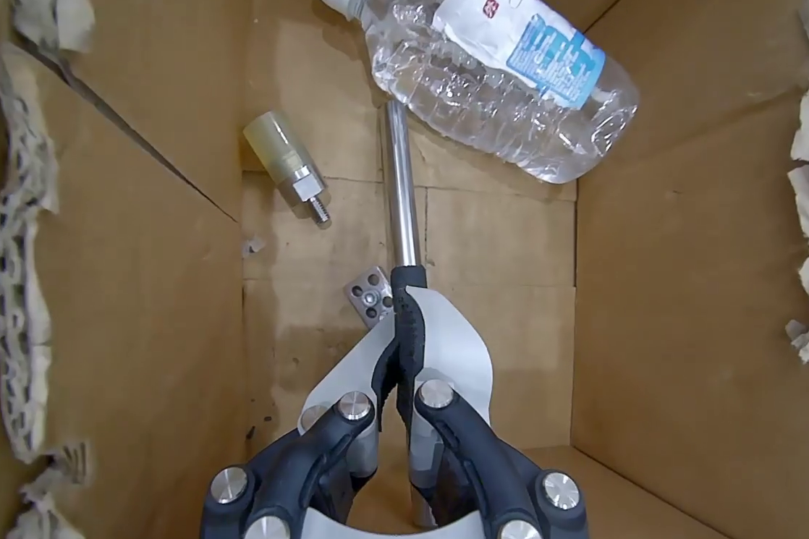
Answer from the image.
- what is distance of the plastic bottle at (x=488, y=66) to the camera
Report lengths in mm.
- Around 170 mm.
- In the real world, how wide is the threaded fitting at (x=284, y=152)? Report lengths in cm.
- Somewhere near 2.3 cm.
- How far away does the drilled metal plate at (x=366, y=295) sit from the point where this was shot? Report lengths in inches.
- Close to 7.9 in.
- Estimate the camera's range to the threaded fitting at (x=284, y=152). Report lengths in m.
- Its depth is about 0.181 m.
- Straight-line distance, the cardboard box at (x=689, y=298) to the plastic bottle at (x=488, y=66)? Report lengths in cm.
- My estimate is 15.1 cm.
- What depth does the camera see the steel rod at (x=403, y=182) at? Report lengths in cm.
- Estimated at 19.3 cm.
